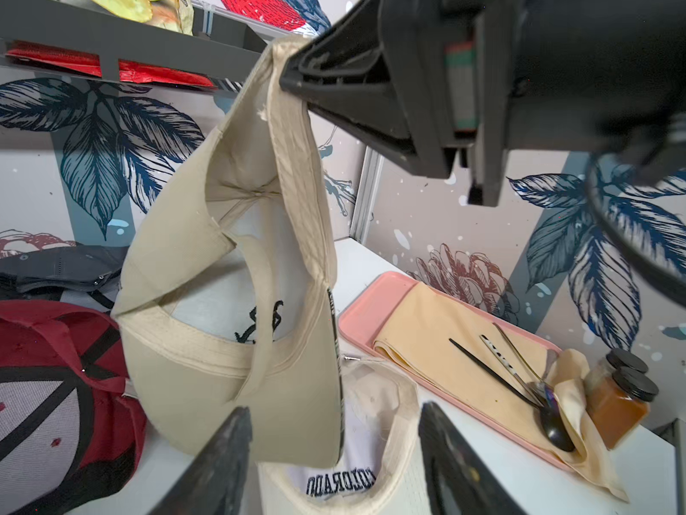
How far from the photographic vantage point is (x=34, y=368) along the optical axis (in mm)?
304

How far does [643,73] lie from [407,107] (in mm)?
55

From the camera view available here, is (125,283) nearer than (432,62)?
No

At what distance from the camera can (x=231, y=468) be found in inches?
3.05

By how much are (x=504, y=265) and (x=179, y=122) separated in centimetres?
70.1

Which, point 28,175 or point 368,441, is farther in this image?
point 28,175

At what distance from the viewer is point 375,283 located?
65.5 centimetres

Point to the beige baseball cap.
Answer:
[207, 276]

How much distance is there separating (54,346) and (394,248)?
73.9cm

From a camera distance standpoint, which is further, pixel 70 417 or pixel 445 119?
pixel 70 417

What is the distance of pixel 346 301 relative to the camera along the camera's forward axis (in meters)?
0.60

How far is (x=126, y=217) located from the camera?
1.638 ft

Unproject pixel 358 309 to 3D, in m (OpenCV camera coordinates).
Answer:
(0.029, 0.096, 0.576)

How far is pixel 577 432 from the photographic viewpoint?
1.302 feet

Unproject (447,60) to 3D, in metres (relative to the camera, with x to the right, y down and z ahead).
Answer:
(0.025, -0.045, 0.071)

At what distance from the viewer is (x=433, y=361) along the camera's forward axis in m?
0.49

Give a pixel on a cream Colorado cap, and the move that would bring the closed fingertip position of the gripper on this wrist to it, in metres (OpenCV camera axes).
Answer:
[341,483], offset (0.002, 0.176, 0.215)

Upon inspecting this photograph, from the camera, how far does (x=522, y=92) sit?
8.5 centimetres

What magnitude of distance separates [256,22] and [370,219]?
21.53 inches
